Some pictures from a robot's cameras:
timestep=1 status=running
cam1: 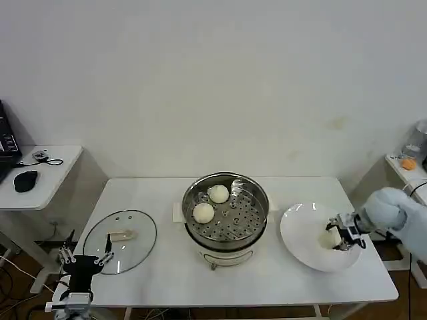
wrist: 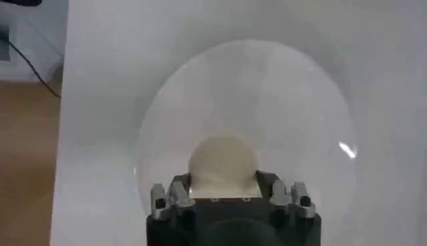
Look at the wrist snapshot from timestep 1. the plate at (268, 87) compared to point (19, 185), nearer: plate at (268, 87)
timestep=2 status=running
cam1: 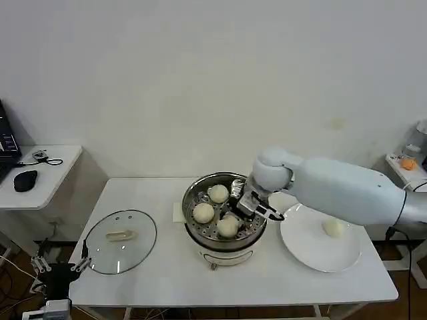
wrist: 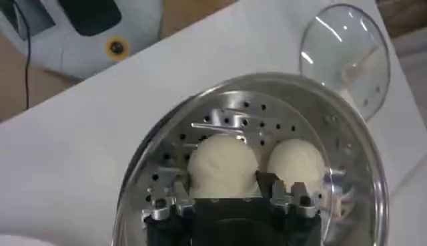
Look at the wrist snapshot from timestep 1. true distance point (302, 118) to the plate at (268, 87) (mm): 71
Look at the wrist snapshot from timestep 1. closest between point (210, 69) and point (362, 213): point (210, 69)
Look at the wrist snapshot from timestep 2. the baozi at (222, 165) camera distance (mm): 187
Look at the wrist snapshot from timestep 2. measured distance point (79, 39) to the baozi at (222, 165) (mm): 829
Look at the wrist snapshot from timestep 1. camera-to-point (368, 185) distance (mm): 357
